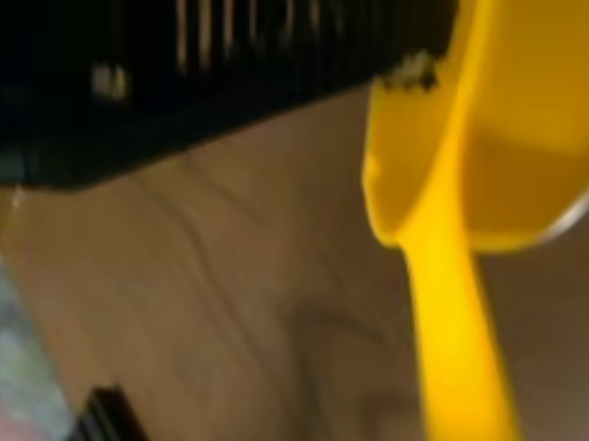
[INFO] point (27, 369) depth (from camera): 106.2 cm
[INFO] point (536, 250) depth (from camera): 39.3 cm
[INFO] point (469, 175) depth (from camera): 12.2 cm
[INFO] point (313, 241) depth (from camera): 52.2 cm
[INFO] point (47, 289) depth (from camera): 80.8 cm
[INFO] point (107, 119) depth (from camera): 14.0 cm
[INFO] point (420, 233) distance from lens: 12.0 cm
